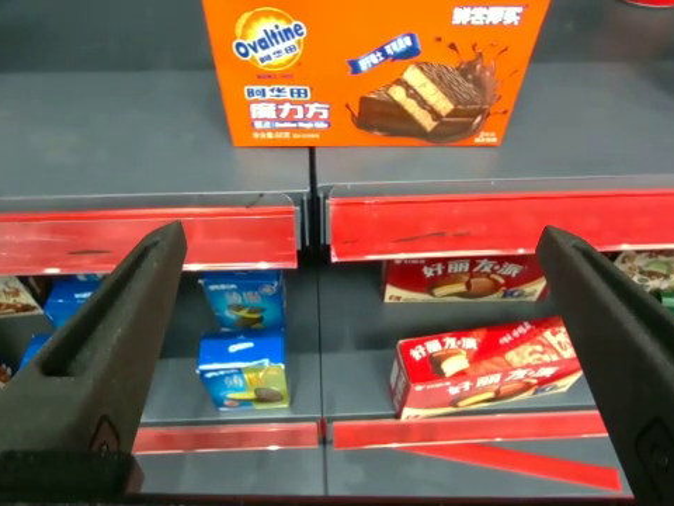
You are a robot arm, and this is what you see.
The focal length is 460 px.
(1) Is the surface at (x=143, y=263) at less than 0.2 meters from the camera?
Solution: yes
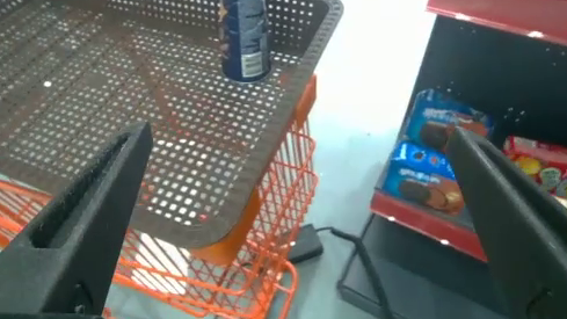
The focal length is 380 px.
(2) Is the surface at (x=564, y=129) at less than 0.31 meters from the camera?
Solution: no
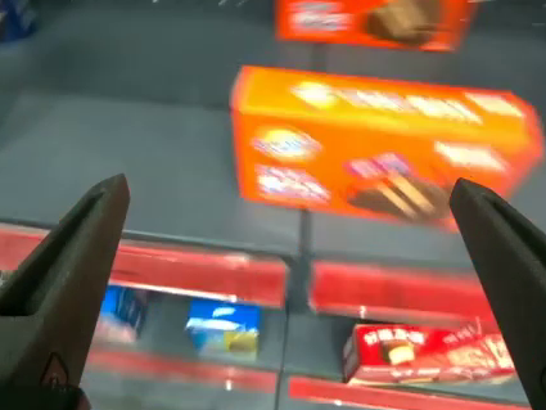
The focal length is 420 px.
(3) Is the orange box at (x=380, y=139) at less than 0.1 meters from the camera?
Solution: no
